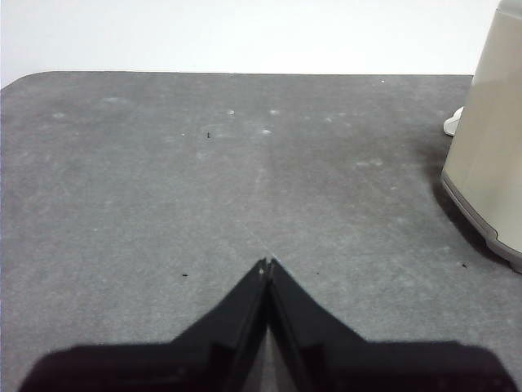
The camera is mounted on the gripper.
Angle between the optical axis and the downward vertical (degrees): 56
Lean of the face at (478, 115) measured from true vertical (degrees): 1
